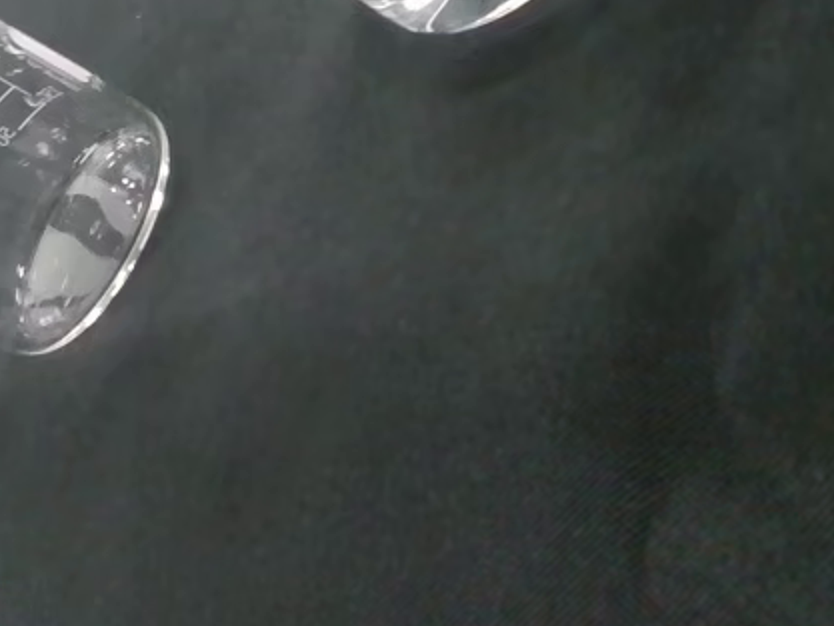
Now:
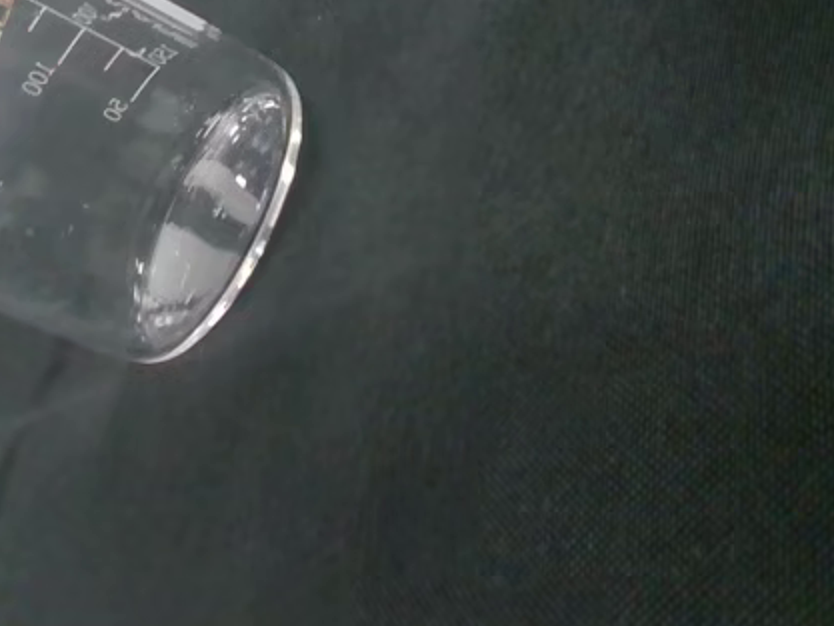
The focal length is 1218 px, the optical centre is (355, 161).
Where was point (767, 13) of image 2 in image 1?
[509, 132]
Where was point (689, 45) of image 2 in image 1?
[459, 146]
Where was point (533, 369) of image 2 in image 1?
[338, 373]
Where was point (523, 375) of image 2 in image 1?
[331, 377]
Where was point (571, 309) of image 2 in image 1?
[367, 331]
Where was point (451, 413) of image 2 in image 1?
[279, 402]
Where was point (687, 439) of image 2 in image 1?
[433, 424]
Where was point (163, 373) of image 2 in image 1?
[43, 363]
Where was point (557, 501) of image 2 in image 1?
[348, 465]
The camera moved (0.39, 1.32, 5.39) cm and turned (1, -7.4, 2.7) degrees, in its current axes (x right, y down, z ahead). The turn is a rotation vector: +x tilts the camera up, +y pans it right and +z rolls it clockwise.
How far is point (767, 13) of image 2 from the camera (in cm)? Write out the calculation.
Same point in image 1: (509, 132)
Lens distortion: small
Without the rotation = (509, 132) rotated by (-1, 7.4, -2.7) degrees = (671, 142)
Disparity in y = 142 − 13 = 129 px
Pixels from centre = 142 − 161 = -19 px
Depth = (focal length × move down − pixels from centre × move ahead) ÷ disparity = (1218 × 1.32 − (-19) × 5.39) ÷ 129 = (1607.76 − (-102.41)) ÷ 129 = 1710.17 ÷ 129 = 13.3 cm
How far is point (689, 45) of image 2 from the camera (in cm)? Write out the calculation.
Same point in image 1: (459, 146)
Lens distortion: small
Without the rotation = (459, 146) rotated by (-1, 7.4, -2.7) degrees = (620, 158)
Disparity in y = 158 − 45 = 113 px
Pixels from centre = 158 − 161 = -3 px
Depth = (focal length × move down − pixels from centre × move ahead) ÷ disparity = (1218 × 1.32 − (-3) × 5.39) ÷ 113 = (1607.76 − (-16.17)) ÷ 113 = 1623.93 ÷ 113 = 14.4 cm
